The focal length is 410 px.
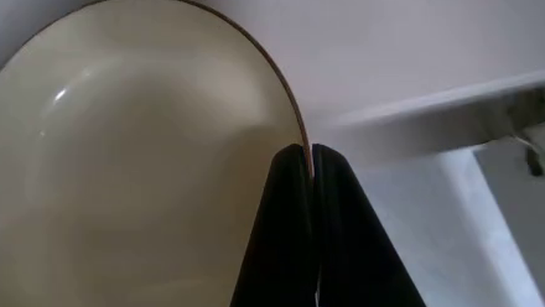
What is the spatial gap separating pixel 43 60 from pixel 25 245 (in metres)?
0.074

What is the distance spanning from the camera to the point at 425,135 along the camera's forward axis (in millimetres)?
416

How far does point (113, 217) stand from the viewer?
166 mm

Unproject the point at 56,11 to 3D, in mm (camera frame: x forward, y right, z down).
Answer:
(192, -100, -66)

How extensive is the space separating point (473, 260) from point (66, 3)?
1.722ft

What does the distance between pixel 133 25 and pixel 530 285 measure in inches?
21.95

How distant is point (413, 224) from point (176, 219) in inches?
17.22

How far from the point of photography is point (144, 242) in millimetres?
164

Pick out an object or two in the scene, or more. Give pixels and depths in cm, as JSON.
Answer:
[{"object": "small bowl", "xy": [107, 182], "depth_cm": 16.7}]

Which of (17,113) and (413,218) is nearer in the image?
(17,113)

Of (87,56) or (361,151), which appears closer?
(87,56)

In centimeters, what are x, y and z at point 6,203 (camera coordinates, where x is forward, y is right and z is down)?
(16.2, -10.6, 2.0)

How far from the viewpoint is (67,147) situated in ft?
0.549

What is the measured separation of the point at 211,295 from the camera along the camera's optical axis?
0.508 ft

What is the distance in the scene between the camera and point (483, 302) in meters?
0.510

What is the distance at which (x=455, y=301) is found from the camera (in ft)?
1.690

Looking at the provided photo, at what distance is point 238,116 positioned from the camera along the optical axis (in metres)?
0.156
